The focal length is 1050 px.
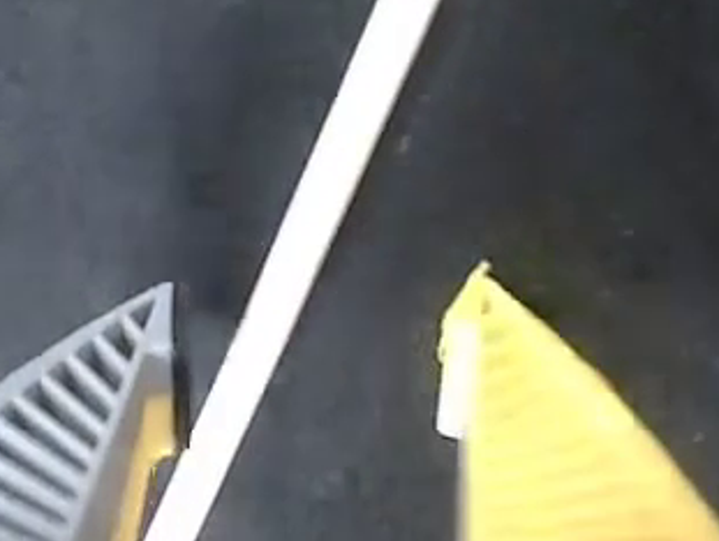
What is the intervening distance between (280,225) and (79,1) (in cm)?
3.5

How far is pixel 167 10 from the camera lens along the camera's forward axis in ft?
0.382

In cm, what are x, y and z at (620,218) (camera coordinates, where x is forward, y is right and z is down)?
(12.5, 3.0, -0.6)

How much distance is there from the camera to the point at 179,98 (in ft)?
0.394

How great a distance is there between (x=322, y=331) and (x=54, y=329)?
3.4 cm

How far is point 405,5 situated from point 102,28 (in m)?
0.035

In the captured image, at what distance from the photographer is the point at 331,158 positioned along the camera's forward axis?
0.123 m

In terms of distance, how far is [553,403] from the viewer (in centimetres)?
10.9

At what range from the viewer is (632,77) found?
0.389 feet

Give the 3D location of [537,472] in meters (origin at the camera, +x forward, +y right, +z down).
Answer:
(0.101, 0.016, 0.018)

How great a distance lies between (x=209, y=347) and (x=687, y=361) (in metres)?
0.057

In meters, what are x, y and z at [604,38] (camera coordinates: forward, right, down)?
(0.117, 0.027, -0.026)

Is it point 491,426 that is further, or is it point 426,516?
point 426,516

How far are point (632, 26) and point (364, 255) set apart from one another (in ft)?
0.130

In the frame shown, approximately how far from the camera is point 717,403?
0.133 m

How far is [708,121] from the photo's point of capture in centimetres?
12.0

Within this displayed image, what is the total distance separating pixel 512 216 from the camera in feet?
0.410

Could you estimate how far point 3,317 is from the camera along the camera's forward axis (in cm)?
13.1

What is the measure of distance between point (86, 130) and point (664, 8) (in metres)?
0.067

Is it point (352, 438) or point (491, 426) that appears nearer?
point (491, 426)
